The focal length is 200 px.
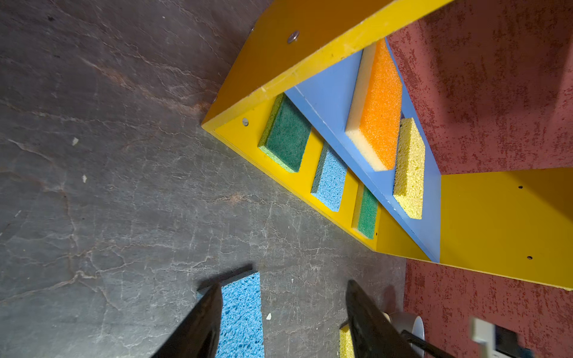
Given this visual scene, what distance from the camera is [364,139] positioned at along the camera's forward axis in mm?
183

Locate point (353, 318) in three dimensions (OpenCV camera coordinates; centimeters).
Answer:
(2.9, 5.5, 8.4)

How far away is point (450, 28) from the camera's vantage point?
0.35m

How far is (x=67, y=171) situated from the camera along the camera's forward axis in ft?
0.53

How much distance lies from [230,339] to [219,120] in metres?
0.23

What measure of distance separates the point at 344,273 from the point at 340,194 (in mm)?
168

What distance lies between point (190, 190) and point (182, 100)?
0.10 m

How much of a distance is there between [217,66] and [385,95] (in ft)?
0.67

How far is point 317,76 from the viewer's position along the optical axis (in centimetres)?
16.3

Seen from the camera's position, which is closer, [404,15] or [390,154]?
[404,15]

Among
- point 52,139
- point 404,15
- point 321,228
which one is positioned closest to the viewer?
point 404,15

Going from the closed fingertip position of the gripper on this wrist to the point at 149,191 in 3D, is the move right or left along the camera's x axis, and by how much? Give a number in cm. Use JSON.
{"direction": "left", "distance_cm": 13.3}

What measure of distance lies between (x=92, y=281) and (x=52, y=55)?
17.3cm

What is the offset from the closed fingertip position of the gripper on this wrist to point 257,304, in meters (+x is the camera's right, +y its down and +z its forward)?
(-0.034, 0.104, 0.169)

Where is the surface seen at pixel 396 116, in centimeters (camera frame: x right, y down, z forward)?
(12.6, -6.5, 22.7)

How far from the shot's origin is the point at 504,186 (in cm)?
41.2

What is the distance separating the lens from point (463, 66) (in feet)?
1.30

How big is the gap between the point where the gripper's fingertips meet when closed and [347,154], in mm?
136

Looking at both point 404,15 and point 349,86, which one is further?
point 349,86

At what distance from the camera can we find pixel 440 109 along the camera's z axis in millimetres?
499

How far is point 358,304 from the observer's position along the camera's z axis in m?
0.08

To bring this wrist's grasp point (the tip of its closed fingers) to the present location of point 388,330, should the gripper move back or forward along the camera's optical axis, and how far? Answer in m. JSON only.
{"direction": "back", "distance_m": 0.029}

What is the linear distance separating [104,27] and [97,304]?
0.747 ft

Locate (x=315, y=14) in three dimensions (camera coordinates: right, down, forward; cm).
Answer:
(2.2, -10.9, 14.3)

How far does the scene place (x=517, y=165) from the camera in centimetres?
58.9

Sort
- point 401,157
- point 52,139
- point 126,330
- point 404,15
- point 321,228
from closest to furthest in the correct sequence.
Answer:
point 404,15
point 52,139
point 126,330
point 401,157
point 321,228
